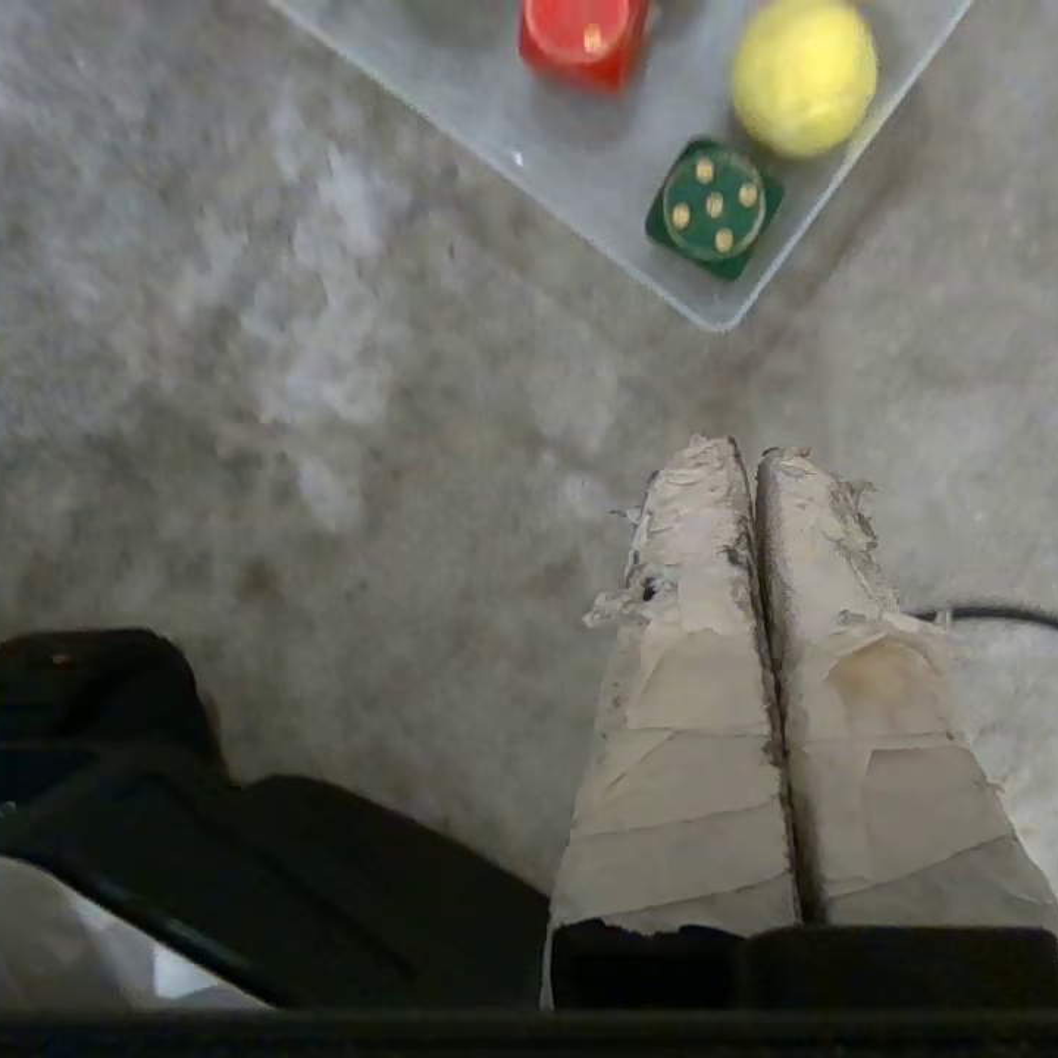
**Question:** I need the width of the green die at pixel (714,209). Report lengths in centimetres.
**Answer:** approx. 4.9cm

